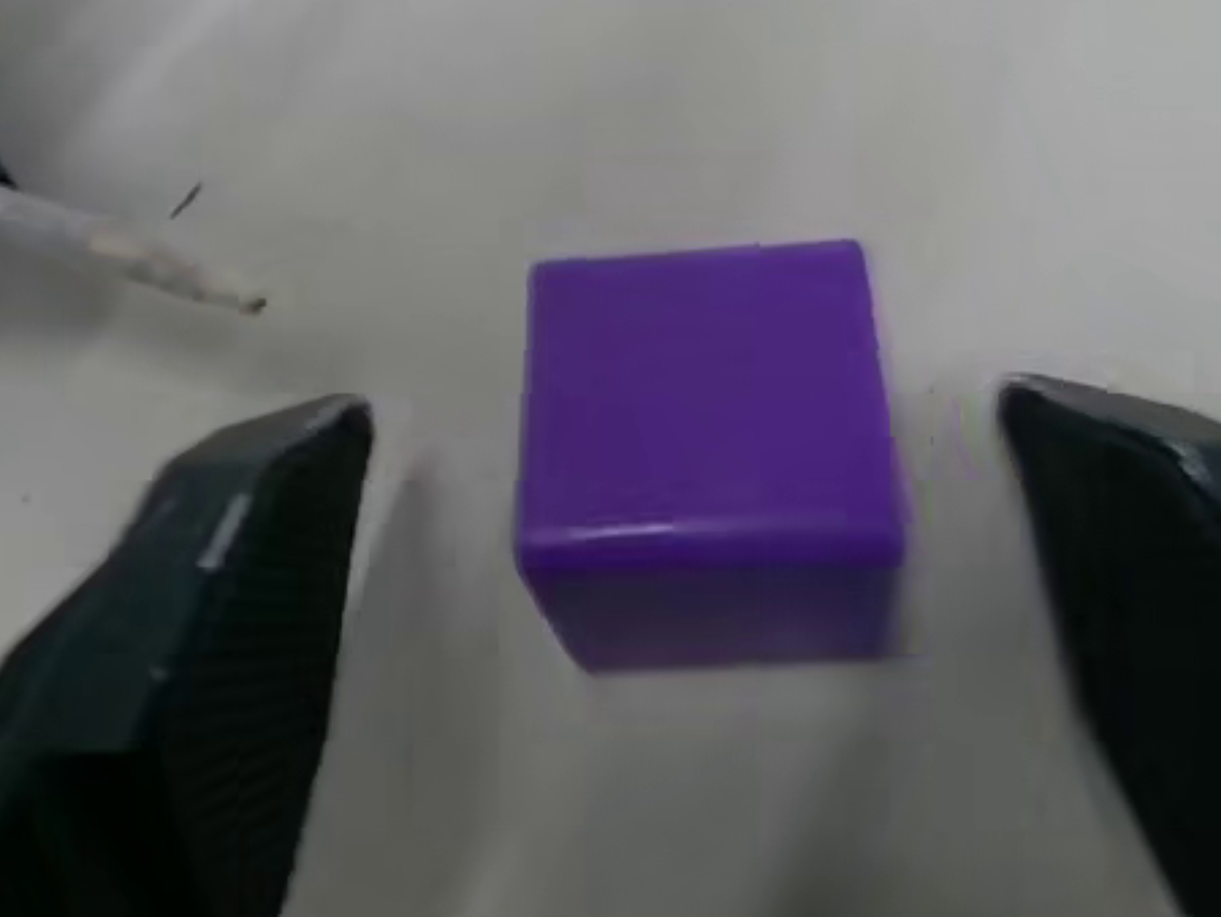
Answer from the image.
width check, the purple block vs 6 centimeters: is it wider
[1] No [2] Yes
1
